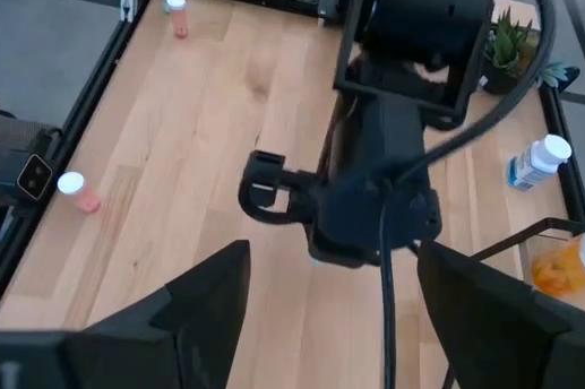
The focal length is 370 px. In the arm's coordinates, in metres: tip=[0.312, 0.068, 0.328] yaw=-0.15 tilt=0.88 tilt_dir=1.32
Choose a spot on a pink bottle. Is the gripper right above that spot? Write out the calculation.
Pink bottle: at (75, 188)
Where the gripper would land: (272, 363)
Error right in the image ≈ -0.228 m
Error up in the image ≈ 0.165 m
Image right, in the arm's axes = (cos(yaw), sin(yaw)) = (cos(-0.15), sin(-0.15)) = (0.989, -0.149)
Image up, in the arm's axes = (-sin(yaw), cos(yaw)) = (0.149, 0.989)
Move = error right × image right + error up × image up = -0.228 × (0.989, -0.149) + 0.165 × (0.149, 0.989) = (-0.201, 0.197) m
New position = tip + move = (0.312, 0.068) + (-0.201, 0.197) = (0.111, 0.265) m
Length of the move = √((-0.201)² + 0.197²) = 0.281 m
Lined up (within 0.02 m)? 0.281 ≥ 0.02, so no
